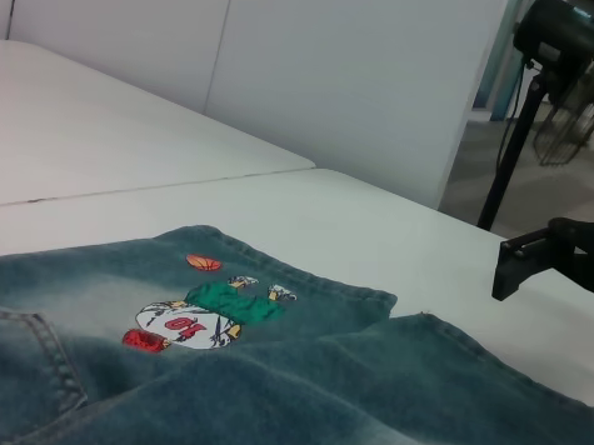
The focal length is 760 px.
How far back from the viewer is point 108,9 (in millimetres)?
1219

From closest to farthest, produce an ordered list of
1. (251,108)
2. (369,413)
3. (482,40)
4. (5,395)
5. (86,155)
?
(5,395)
(369,413)
(86,155)
(482,40)
(251,108)

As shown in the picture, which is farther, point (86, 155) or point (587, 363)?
point (86, 155)

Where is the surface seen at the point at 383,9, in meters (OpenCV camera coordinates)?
(0.116, -0.288, 1.020)

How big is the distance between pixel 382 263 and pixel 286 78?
474 mm

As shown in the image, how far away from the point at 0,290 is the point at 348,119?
68.2 cm

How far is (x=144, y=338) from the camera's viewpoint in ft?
1.472

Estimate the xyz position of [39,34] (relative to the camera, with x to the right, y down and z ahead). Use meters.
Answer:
(-0.426, -0.313, 1.287)

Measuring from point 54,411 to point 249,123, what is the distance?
2.674ft

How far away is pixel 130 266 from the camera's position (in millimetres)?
543

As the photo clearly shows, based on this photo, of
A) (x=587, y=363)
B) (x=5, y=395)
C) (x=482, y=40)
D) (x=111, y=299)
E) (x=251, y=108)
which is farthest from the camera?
(x=251, y=108)

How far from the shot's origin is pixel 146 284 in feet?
1.723

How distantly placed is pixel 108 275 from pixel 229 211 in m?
0.230

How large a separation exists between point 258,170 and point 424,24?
11.96 inches

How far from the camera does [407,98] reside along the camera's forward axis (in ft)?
3.358

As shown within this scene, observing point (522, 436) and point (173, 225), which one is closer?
point (522, 436)

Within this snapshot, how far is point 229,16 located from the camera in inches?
44.40

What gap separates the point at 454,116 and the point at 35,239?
612mm

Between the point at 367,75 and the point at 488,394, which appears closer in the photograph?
the point at 488,394

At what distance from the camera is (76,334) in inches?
16.03

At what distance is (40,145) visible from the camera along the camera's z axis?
0.776 metres

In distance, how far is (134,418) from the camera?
1.093 ft

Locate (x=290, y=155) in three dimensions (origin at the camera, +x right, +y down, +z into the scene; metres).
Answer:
(-0.009, -0.092, 1.043)
